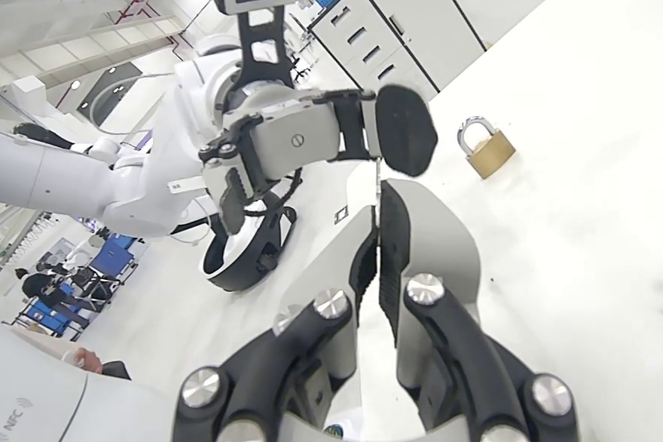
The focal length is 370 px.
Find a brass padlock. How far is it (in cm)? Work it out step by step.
Pixel: (493, 151)
Edge pixels: (467, 156), (498, 131)
Apparent size = √((498 − 467)² + (156 − 131)²) = 40 px
Real size ≈ 3.7 cm
Distance from the camera = focal length × real size ÷ apparent size = 370 × 3.7 ÷ 40 = 34.2 cm
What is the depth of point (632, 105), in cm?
28.8
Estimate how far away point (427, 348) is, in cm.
8.2
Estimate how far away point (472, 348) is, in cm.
7.3
